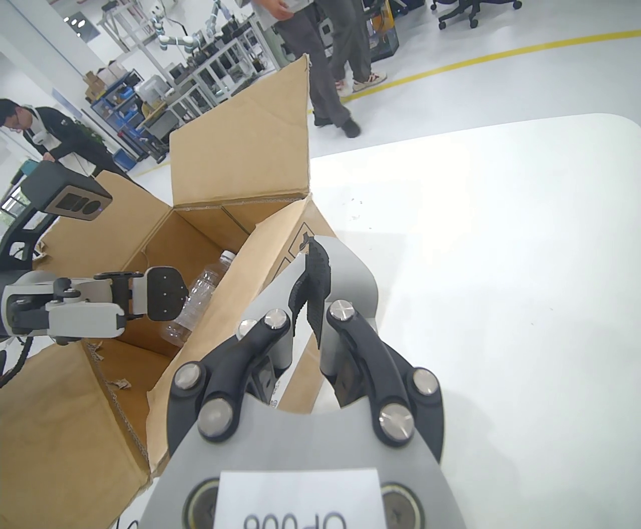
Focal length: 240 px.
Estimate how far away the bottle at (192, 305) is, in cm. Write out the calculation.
Physical size ~ 18.1 cm
Endpoints: (169, 342), (228, 251)
Apparent size = sqrt((228 - 169)**2 + (342 - 251)**2) = 108 px
Distance = focal length * physical size / apparent size = 240 * 18.1 / 108 = 40.2 cm
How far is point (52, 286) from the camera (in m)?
0.170
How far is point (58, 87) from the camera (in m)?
3.791
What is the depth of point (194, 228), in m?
0.453
